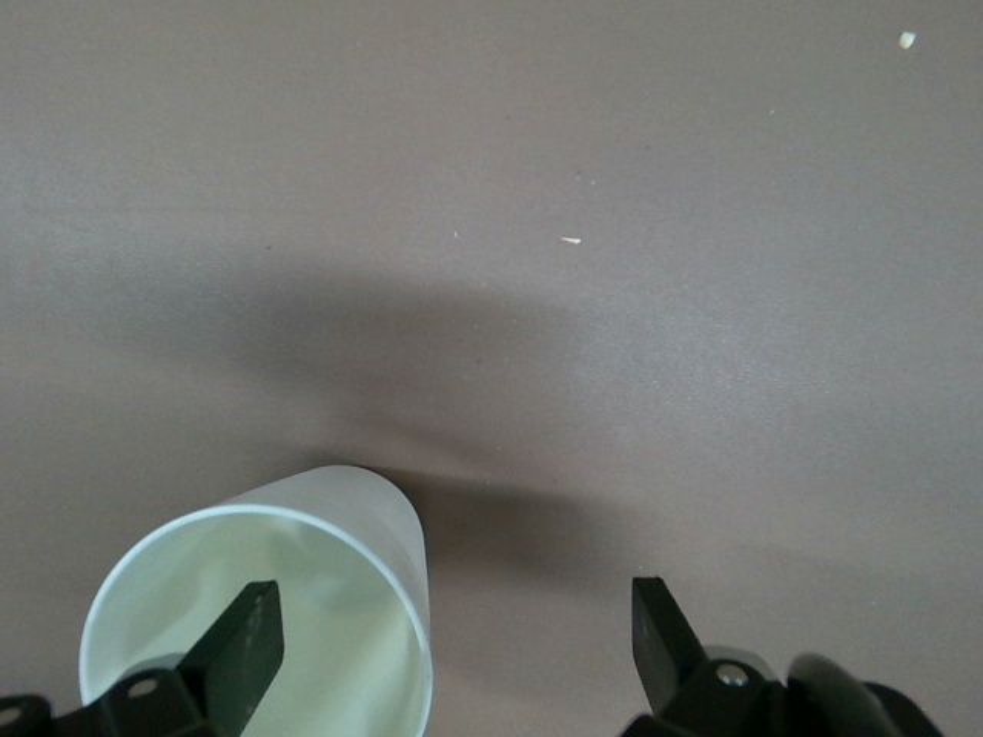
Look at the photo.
[INFO] the white cup vertical offset from gripper line, end-effector frame: Up: 30 mm
[INFO] the white cup sideways correction: Left: 24 mm
